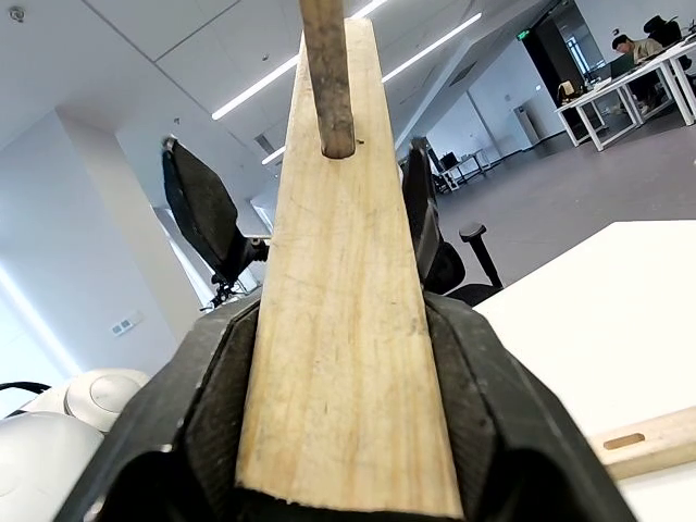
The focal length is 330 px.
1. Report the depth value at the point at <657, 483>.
255 mm.
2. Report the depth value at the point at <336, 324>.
78 mm.
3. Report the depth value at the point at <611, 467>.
268 mm.
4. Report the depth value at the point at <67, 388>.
236 mm.
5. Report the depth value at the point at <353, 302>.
81 mm.
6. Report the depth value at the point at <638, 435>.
276 mm.
